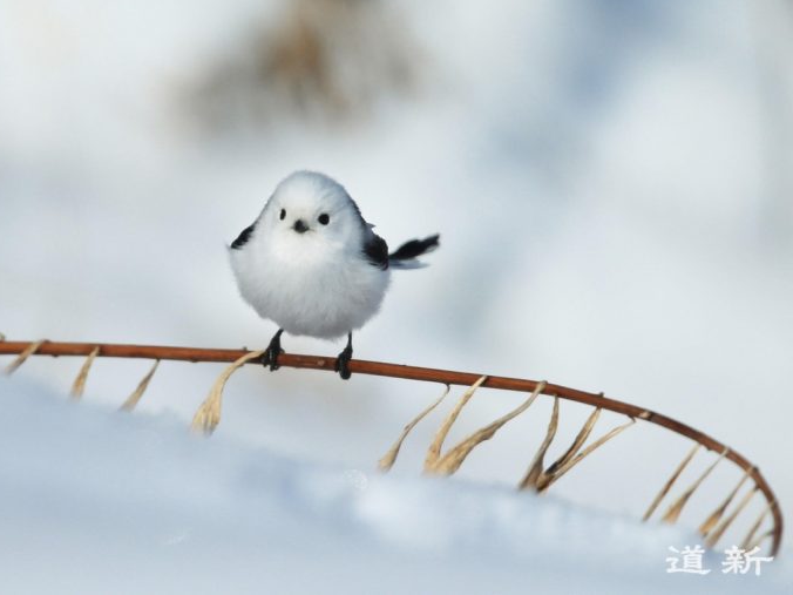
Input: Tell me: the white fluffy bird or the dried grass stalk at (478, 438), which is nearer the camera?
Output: I'd say the dried grass stalk.
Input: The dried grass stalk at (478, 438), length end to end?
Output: Roughly 4.2cm at its longest.
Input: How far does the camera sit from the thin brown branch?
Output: The camera is 50.5cm from the thin brown branch.
